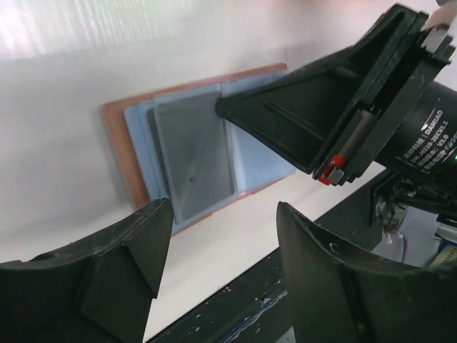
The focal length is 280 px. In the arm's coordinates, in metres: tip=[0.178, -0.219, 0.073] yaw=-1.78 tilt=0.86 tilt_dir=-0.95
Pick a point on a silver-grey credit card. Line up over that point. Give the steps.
Silver-grey credit card: at (193, 153)
Where the gripper would land: (165, 171)
Error right in the picture ≈ 0.023 m
Error up in the picture ≈ 0.010 m
Picture right, in the arm's axes = (cos(yaw), sin(yaw)) = (cos(-1.78), sin(-1.78)) = (-0.208, -0.978)
Picture up, in the arm's axes = (-sin(yaw), cos(yaw)) = (0.978, -0.208)
Move = error right × picture right + error up × picture up = 0.023 × (-0.208, -0.978) + 0.010 × (0.978, -0.208) = (0.005, -0.025) m
Target = tip + move = (0.178, -0.219) + (0.005, -0.025) = (0.183, -0.244) m
Distance to move = √(0.005² + (-0.025)²) = 0.025 m
Lined up before the move (within 0.02 m)? 0.025 ≥ 0.02, so no
